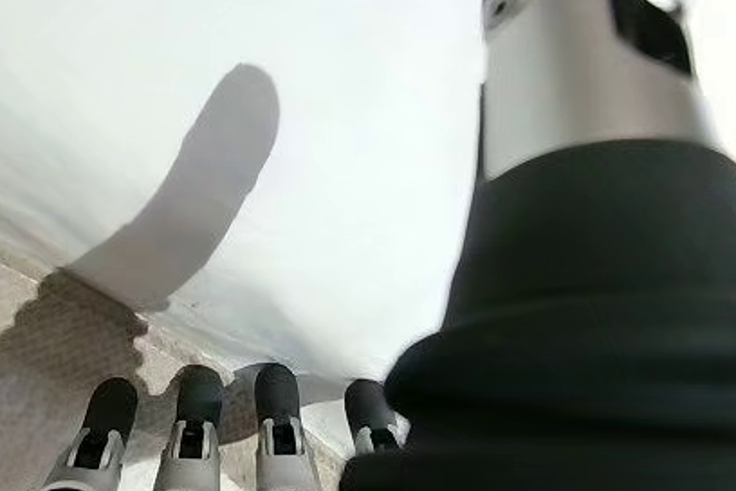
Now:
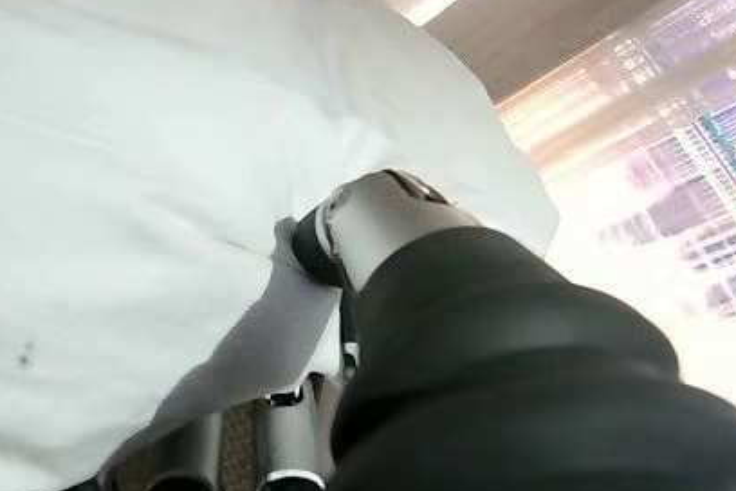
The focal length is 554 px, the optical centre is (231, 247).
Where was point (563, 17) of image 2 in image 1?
out of view
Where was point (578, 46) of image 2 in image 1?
out of view
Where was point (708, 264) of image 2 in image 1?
out of view
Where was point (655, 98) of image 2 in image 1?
out of view
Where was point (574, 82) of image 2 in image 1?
out of view
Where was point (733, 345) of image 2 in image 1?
out of view
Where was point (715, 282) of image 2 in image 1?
out of view
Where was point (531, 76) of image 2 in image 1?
out of view
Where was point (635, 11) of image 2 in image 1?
out of view
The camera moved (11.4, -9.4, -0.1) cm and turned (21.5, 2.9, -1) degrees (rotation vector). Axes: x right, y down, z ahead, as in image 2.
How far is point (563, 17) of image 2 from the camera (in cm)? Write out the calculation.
Match in image 1: out of view, so can't triangulate
Depth: about 227.1 cm
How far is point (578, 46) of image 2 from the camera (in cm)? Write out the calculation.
Match in image 1: out of view, so can't triangulate
Depth: about 226.6 cm
